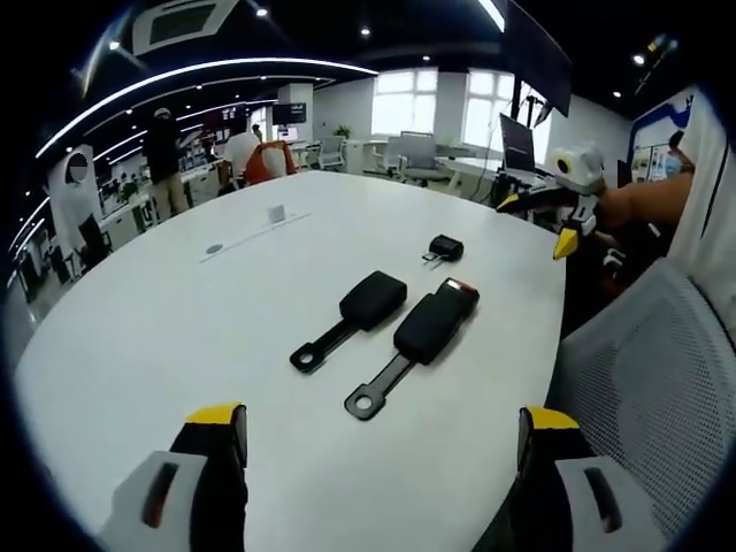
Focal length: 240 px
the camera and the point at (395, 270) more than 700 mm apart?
nope
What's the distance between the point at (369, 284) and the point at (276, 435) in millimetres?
190 mm
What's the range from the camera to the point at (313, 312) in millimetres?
287 mm
